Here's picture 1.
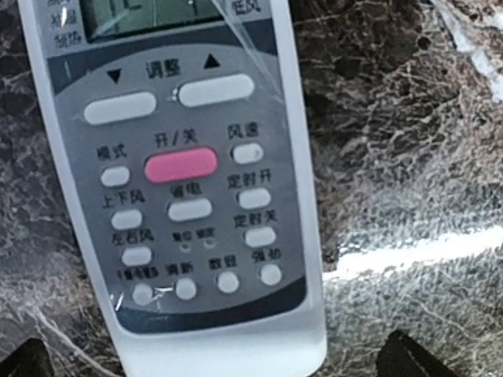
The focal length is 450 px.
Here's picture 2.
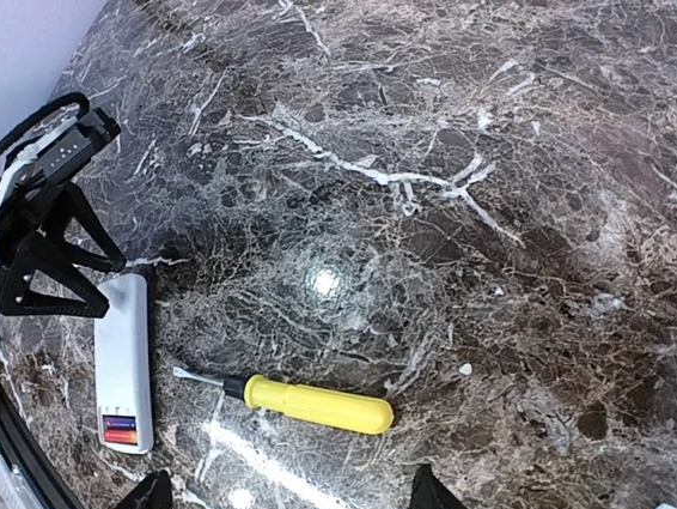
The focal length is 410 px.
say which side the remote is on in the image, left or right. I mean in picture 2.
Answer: left
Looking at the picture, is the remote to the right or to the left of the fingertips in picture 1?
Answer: left
